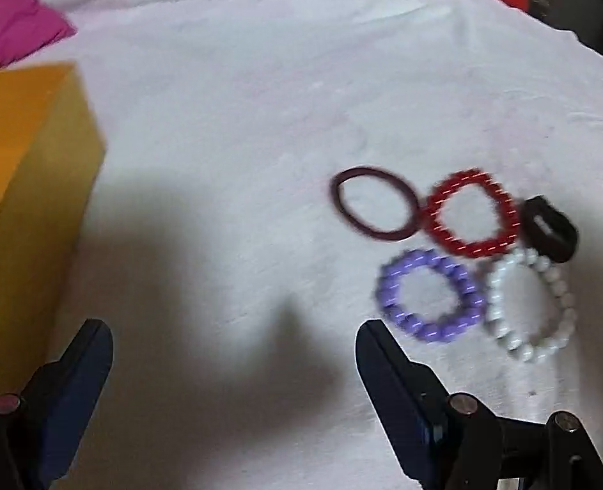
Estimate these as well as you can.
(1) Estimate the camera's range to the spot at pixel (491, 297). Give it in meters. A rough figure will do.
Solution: 0.19 meters
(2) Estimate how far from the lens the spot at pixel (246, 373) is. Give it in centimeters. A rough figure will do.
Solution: 16 centimeters
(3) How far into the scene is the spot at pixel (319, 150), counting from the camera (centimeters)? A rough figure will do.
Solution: 23 centimeters
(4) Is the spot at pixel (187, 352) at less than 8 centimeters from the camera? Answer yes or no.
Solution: no
